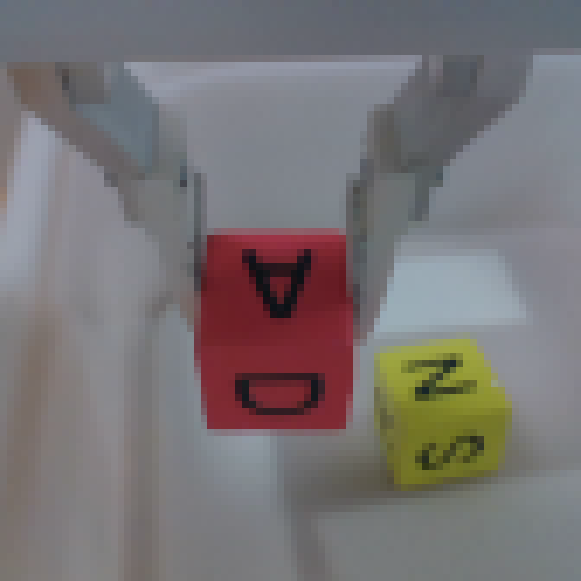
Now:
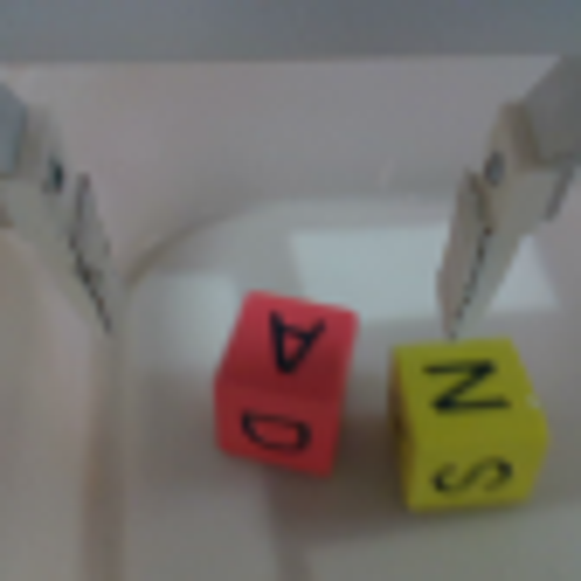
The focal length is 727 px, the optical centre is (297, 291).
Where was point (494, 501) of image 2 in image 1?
[472, 475]
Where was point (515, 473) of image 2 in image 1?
[487, 445]
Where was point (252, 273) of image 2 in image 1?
hidden
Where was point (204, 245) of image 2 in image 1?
hidden
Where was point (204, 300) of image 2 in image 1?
hidden
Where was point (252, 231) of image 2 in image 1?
hidden
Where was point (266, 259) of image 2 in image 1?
hidden
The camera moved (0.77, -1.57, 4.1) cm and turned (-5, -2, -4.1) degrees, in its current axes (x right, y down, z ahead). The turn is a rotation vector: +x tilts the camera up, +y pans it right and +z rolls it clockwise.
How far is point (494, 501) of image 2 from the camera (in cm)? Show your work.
Match in image 1: (472, 475)
Lens distortion: small
Corrected for the turn = (472, 475) rotated by (5, 2, 4.1) degrees = (484, 423)
Disparity in y = 423 - 501 = -78 px
Pixels from centre = 423 - 291 = 132 px
Depth = (focal length * move down - pixels from centre * move ahead) / disparity = (727 * (-1.57) - 132 * 4.1) / (-78) = (-1141.39 - 541.2) / (-78) = -1682.59 / (-78) = 21.6 cm
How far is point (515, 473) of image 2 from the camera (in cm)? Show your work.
Match in image 1: (487, 445)
Lens distortion: small
Corrected for the turn = (487, 445) rotated by (5, 2, 4.1) degrees = (502, 395)
Disparity in y = 395 - 473 = -78 px
Pixels from centre = 395 - 291 = 104 px
Depth = (focal length * move down - pixels from centre * move ahead) / disparity = (727 * (-1.57) - 104 * 4.1) / (-78) = (-1141.39 - 426.4) / (-78) = -1567.79 / (-78) = 20.1 cm
